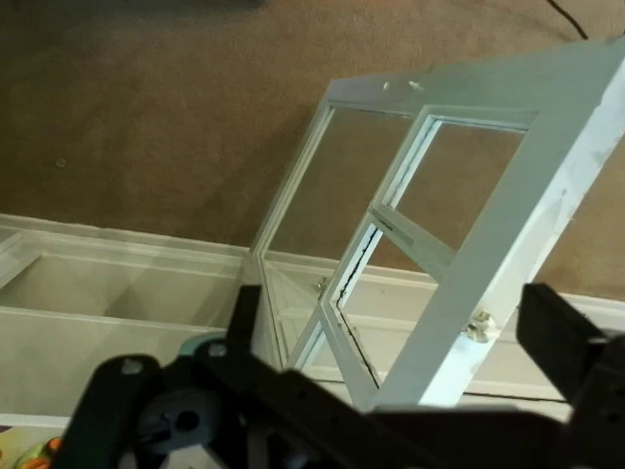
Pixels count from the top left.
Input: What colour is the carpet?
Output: The carpet is brown.
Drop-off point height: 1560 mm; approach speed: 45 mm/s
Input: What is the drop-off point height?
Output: 1560 mm
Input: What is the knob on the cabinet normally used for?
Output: It is gripped to pull something open or push it closed.
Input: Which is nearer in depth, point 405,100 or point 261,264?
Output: point 405,100
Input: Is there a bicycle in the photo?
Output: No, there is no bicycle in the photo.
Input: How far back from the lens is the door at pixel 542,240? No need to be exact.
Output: 30 centimeters
